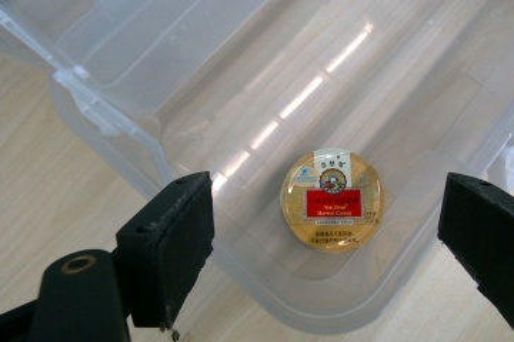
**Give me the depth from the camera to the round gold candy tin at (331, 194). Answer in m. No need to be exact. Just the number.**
0.21

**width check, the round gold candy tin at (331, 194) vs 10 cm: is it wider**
nope

